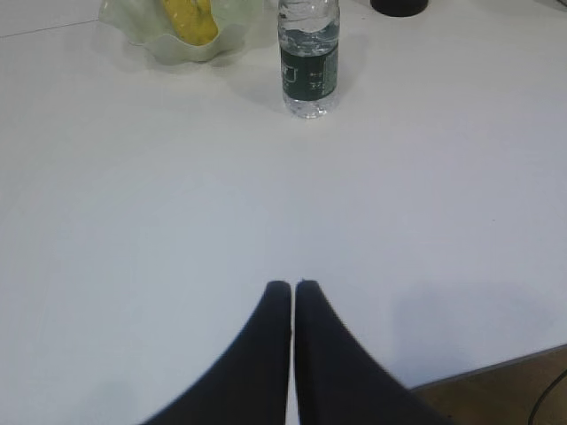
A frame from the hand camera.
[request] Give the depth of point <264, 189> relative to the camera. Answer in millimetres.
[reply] 426 mm
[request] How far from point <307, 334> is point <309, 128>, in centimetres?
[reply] 39.8 cm
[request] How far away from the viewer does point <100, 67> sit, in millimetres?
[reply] 559 mm
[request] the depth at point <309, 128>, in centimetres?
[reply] 47.3 cm
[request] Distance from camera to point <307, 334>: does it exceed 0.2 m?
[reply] no
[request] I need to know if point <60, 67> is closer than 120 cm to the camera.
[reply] yes
